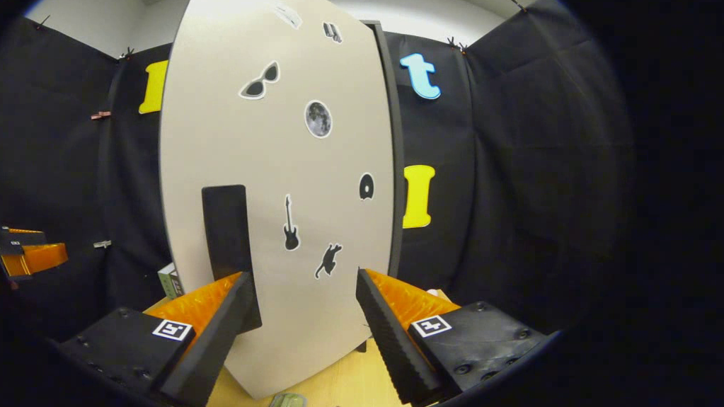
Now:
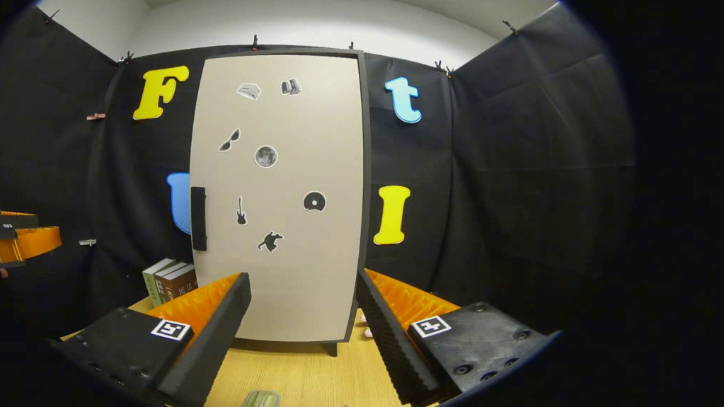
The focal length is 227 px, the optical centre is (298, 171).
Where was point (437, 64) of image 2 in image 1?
[450, 41]
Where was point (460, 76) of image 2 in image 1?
[474, 51]
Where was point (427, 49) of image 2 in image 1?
[437, 27]
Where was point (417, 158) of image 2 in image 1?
[440, 137]
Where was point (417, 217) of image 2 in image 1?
[443, 198]
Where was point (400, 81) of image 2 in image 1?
[415, 57]
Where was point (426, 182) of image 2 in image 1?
[450, 161]
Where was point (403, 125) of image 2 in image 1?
[422, 102]
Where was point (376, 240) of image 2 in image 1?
[404, 223]
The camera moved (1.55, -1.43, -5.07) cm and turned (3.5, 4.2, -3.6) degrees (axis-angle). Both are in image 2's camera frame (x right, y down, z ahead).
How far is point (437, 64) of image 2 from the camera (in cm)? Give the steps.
In image 1: (450, 41)
Lens distortion: too large to triangulate
Estimated depth ~ 103.1 cm
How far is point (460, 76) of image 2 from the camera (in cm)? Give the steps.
In image 1: (474, 51)
Lens distortion: too large to triangulate
Estimated depth ~ 90.1 cm
